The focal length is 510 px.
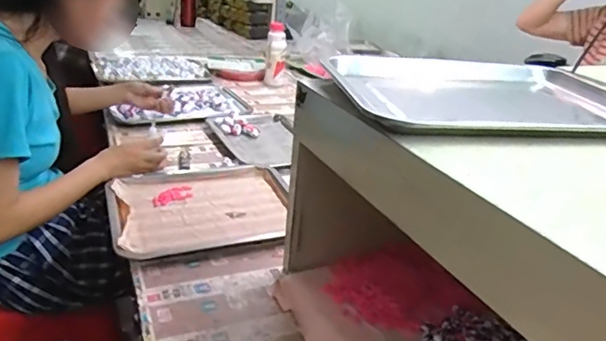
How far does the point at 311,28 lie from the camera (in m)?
1.841

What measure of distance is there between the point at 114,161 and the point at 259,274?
38.8 centimetres

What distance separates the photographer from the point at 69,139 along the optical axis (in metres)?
1.196

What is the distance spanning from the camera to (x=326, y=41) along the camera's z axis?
6.004ft

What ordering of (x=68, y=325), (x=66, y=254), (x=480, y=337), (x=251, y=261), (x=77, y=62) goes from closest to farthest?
(x=480, y=337) < (x=251, y=261) < (x=66, y=254) < (x=68, y=325) < (x=77, y=62)

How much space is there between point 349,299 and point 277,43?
1100 millimetres

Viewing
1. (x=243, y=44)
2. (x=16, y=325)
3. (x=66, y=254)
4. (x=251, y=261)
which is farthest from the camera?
(x=243, y=44)

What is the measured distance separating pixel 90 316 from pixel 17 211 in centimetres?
54.1

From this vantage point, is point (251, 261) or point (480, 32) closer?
point (251, 261)

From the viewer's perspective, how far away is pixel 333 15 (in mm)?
1746

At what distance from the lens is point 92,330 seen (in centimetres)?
127.6

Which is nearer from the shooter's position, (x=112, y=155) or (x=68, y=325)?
(x=112, y=155)

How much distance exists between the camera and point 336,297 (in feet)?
2.125

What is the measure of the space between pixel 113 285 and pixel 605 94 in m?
0.852

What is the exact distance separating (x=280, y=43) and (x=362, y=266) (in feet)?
3.458

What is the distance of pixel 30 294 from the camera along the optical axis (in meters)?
0.907

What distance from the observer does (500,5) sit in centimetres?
240.3

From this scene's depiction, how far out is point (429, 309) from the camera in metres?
0.654

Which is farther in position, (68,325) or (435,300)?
(68,325)

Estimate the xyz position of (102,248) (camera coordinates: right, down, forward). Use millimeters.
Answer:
(-372, 144, 941)

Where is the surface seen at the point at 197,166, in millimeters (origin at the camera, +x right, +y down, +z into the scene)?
(-214, -9, 1026)

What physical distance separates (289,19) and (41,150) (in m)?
1.146

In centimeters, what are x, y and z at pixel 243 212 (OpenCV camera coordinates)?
(-10.3, 7.2, 86.9)
